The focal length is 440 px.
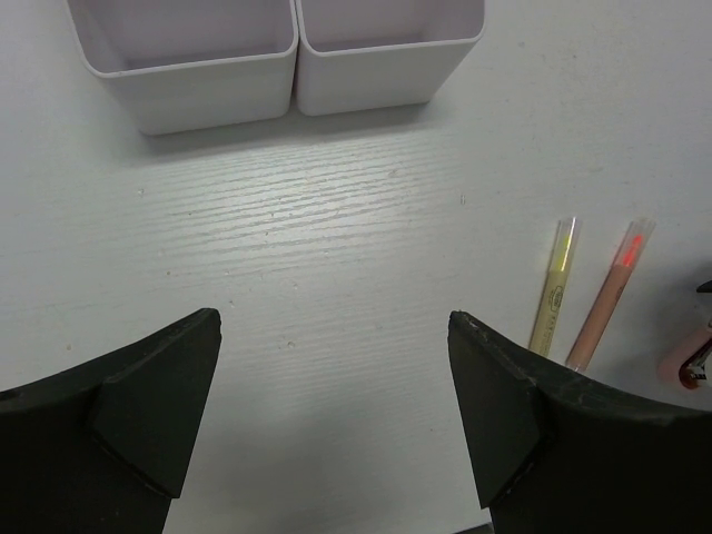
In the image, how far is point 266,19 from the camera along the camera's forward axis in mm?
240

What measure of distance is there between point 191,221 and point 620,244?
0.930 ft

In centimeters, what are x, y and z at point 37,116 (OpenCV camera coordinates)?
(-17.7, -8.8, 24.6)

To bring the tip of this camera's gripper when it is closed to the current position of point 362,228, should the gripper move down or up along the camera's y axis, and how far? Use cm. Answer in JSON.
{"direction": "up", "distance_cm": 4.3}

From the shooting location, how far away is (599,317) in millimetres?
285

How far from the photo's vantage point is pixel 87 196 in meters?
0.247

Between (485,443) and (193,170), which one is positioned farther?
(193,170)

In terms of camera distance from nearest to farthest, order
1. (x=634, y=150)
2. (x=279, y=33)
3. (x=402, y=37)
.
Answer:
(x=279, y=33) < (x=402, y=37) < (x=634, y=150)

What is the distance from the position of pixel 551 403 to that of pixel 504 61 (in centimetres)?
28.8

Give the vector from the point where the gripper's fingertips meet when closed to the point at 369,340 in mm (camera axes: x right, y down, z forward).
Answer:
(19, 26, 116)

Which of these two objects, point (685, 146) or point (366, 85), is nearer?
point (366, 85)

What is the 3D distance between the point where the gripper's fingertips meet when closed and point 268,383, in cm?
12.2

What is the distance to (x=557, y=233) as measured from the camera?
0.956 ft

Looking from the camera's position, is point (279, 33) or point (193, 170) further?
point (193, 170)

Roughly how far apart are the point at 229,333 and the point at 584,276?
0.234 meters

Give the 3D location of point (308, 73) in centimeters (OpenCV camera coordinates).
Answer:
(-2.0, -10.0, 22.0)

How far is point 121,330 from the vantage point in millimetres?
244

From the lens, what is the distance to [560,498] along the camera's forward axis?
0.071 metres

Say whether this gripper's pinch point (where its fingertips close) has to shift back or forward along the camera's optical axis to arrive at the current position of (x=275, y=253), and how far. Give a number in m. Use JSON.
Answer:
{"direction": "forward", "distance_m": 0.111}

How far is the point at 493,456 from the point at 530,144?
0.249 metres

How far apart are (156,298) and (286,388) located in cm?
9.1

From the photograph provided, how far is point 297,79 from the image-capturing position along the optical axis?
0.235 m

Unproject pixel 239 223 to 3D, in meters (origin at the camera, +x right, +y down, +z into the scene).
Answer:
(-0.064, -0.029, 0.259)

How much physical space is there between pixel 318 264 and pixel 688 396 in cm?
27.1

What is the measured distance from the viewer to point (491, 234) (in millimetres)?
284

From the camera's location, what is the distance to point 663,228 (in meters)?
0.307

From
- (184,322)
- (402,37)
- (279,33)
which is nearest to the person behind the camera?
(184,322)
